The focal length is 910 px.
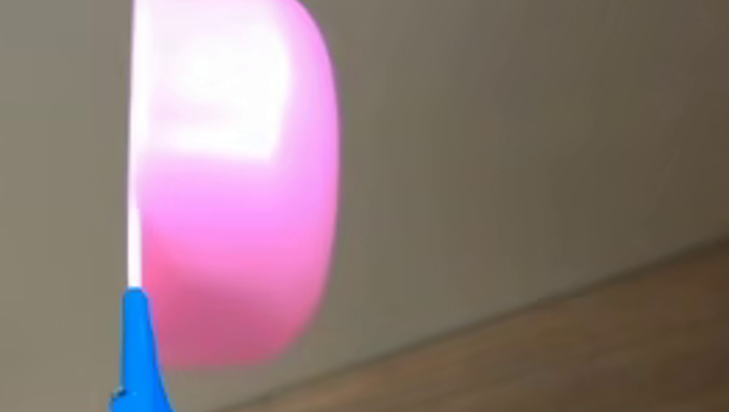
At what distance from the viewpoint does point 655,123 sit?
623mm

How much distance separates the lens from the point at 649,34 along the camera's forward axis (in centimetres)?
58.4

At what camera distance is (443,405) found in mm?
612

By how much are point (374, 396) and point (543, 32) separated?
257 millimetres

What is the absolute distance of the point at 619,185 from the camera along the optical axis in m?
0.64

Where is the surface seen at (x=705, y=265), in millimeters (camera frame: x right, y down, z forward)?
(229, 43, 686)

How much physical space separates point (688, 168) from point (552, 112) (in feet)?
0.41

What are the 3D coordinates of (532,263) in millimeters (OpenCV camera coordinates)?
(110, 41, 657)

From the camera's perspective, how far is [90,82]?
466 millimetres

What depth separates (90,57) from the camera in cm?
45.8

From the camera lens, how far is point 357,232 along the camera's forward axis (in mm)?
586

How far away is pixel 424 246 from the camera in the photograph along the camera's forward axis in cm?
61.3

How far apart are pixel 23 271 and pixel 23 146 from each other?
8.4cm

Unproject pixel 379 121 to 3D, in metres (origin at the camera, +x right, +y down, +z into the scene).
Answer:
(0.006, -0.049, 0.546)

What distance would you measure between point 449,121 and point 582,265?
0.18 metres

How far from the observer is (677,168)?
0.65 meters
